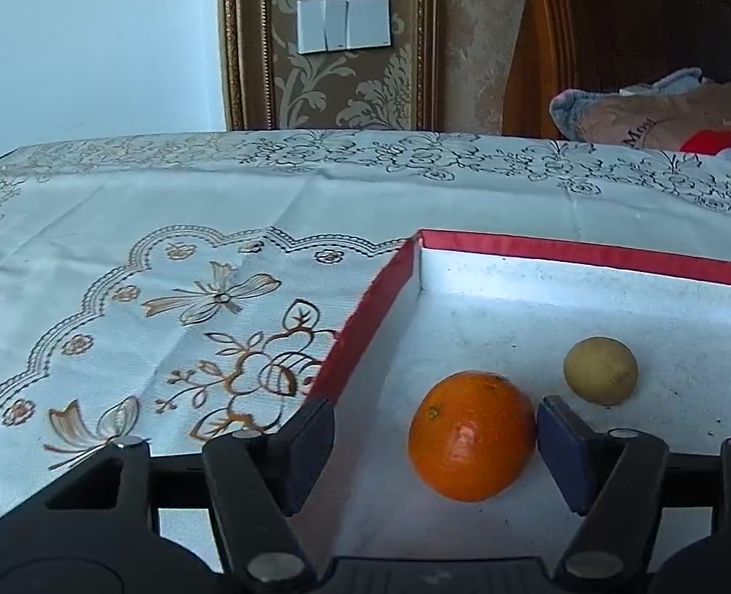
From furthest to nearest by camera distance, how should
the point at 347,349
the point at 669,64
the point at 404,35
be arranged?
the point at 669,64
the point at 404,35
the point at 347,349

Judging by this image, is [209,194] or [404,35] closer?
[209,194]

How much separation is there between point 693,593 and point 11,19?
0.968 metres

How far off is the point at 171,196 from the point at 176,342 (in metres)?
0.207

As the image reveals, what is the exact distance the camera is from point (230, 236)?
35.8 cm

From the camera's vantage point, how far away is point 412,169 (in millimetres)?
455

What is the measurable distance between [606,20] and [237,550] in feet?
4.394

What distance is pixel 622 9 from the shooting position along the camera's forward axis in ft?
3.580

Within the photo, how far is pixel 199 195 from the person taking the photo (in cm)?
42.5

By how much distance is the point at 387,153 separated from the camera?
49.4 centimetres

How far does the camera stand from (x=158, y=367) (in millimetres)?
242

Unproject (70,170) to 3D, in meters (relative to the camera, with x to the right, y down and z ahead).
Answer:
(-0.322, -0.131, 0.512)

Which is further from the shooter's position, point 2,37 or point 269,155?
point 2,37

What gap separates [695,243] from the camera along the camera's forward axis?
326 millimetres

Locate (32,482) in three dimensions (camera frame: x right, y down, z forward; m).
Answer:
(-0.138, 0.075, 0.182)

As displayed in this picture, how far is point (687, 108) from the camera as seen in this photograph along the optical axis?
102.2cm

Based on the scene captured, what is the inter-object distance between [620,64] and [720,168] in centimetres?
82.3

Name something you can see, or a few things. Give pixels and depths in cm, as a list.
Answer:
- red-rimmed tray [659,263]: 24.6 cm
- orange [472,437]: 13.6 cm
- patterned tablecloth [80,303]: 29.2 cm
- small brown-yellow fruit [601,372]: 19.7 cm
- wooden chair [645,14]: 114.3 cm
